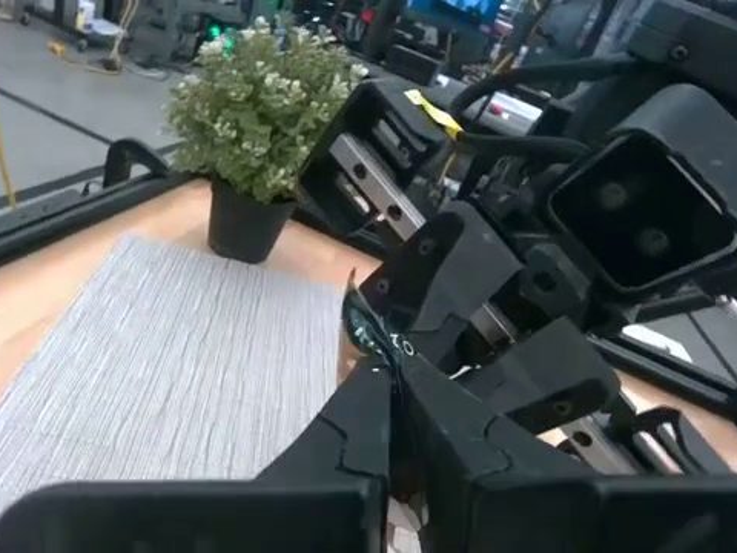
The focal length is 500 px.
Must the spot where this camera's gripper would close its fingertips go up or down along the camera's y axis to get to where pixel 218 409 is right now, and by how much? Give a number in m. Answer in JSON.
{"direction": "down", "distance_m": 0.068}

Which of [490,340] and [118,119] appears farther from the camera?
[118,119]

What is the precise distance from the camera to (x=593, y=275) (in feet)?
0.558

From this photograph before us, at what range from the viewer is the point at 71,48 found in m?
3.594

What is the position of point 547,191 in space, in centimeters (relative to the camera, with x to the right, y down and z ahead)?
(6.0, -2.9, 17.3)

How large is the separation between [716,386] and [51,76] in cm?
381.0

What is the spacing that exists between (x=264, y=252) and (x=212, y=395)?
0.631 ft

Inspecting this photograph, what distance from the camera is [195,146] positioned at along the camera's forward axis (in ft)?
1.297

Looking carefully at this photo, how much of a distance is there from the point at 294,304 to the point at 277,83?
0.193 metres

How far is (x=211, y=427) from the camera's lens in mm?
310

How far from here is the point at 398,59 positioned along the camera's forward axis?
1.066 metres

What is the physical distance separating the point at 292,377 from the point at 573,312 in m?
0.254

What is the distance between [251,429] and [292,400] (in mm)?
44

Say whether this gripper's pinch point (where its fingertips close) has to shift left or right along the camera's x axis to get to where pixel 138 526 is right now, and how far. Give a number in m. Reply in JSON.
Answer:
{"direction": "left", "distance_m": 0.020}

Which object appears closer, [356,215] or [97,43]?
[356,215]

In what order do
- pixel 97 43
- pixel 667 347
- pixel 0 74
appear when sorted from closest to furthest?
pixel 667 347 → pixel 0 74 → pixel 97 43

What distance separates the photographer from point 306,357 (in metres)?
0.403

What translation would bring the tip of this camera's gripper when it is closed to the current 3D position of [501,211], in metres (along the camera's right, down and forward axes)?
(0.043, -0.043, 0.068)

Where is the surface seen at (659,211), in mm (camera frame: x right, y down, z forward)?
(86, -19, 152)

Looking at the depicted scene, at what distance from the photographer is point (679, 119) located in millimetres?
145

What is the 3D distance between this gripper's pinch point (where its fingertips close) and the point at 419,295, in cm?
5.0

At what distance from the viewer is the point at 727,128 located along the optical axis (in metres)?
0.149

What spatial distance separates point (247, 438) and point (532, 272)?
22.3cm

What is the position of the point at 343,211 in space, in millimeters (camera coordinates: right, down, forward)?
(-11, -26, 200)

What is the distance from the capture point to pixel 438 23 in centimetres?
113.8

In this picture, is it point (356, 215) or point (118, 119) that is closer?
point (356, 215)

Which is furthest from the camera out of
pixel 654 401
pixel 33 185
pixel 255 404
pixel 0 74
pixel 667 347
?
pixel 0 74
